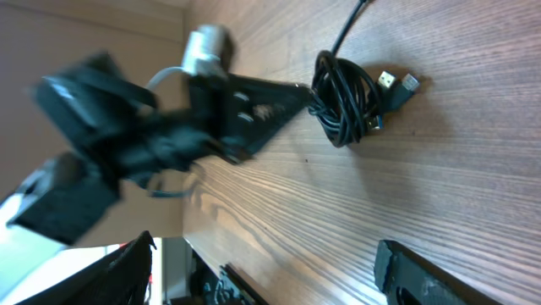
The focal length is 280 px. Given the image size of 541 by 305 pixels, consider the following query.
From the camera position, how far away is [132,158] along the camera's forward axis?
10.26 inches

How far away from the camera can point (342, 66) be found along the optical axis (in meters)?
0.287

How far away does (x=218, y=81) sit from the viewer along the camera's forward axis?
0.244m

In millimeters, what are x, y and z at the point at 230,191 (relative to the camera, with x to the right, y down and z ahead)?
(-84, 90, 614)

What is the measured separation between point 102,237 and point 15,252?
2.292 feet

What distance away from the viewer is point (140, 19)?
864 mm

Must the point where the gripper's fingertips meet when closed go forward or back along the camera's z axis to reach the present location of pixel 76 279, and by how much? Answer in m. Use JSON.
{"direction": "back", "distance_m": 0.032}

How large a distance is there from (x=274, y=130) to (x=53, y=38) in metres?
0.838

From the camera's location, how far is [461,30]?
0.220 m

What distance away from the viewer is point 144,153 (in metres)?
0.259

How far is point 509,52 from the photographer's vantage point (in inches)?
7.65

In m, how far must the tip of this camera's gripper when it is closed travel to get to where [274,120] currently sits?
0.163

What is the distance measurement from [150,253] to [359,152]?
10.24 inches

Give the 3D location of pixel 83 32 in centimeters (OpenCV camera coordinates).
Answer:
(-53.6, -34.5, 78.8)

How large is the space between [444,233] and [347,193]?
110 millimetres

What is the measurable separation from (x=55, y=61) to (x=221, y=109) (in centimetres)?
78.2

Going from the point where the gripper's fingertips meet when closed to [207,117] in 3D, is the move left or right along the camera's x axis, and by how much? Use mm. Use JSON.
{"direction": "left", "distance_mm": 53}

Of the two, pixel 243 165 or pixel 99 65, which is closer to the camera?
pixel 99 65

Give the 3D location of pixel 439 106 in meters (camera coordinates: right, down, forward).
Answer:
(0.148, -0.039, 0.235)

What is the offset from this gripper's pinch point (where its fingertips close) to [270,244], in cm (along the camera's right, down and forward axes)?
(0.5, 12.4, 37.5)

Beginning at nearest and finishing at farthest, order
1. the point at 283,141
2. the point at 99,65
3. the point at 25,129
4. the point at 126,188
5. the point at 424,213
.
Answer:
the point at 99,65
the point at 424,213
the point at 283,141
the point at 25,129
the point at 126,188

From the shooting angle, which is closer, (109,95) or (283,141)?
(109,95)

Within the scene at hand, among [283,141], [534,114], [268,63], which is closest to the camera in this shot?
[534,114]

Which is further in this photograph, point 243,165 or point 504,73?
point 243,165

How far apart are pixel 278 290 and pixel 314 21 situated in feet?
1.365

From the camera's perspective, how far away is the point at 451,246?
22.8 cm

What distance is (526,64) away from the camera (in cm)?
18.7
